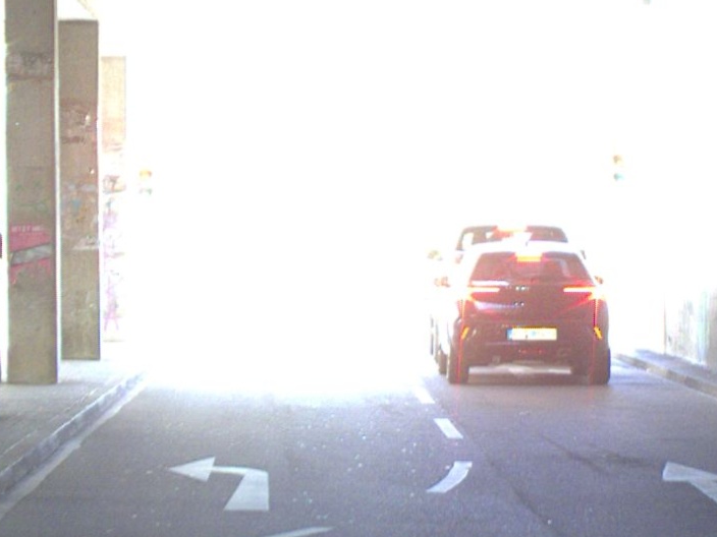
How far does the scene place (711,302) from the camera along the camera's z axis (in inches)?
1709

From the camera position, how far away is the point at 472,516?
1932 cm

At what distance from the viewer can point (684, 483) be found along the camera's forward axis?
22270 mm

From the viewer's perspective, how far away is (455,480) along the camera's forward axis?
2243cm

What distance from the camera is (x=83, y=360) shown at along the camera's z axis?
3456 cm

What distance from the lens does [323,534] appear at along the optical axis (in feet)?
59.4

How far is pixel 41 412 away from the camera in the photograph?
2810 centimetres

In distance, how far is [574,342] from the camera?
37.6 m

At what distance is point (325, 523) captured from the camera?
18.9 meters
